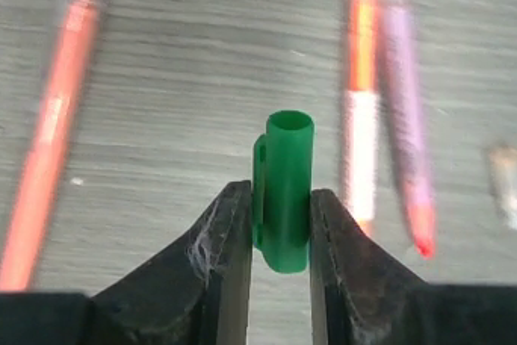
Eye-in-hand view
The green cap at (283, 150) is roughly 0.5 inches across.
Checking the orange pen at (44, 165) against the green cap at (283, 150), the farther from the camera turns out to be the orange pen.
